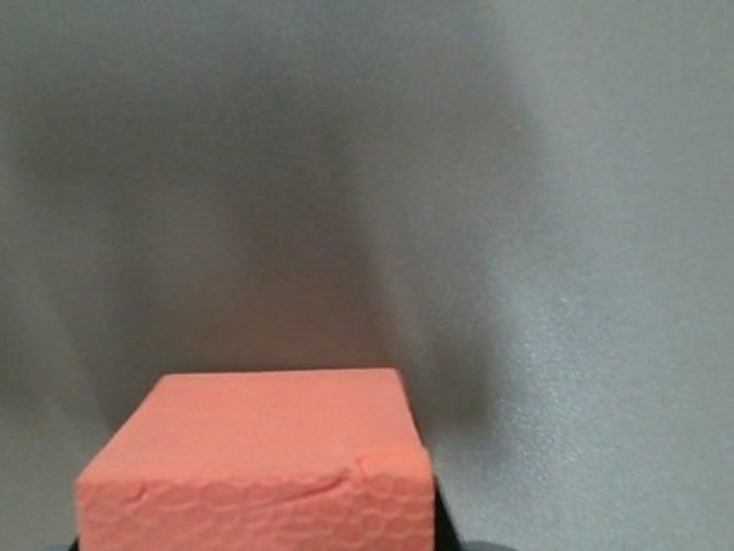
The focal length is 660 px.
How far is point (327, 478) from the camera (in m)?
0.11
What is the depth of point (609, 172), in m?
0.15
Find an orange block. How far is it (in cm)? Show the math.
Pixel: (257, 505)
Edge pixels: (79, 517), (432, 517)
Size in the image = 432 − 79 = 353 px
Physical size ≈ 5.8 cm
Distance = focal length × physical size ÷ size in the image = 660 × 5.8 ÷ 353 = 10.8 cm
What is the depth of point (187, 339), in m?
0.17
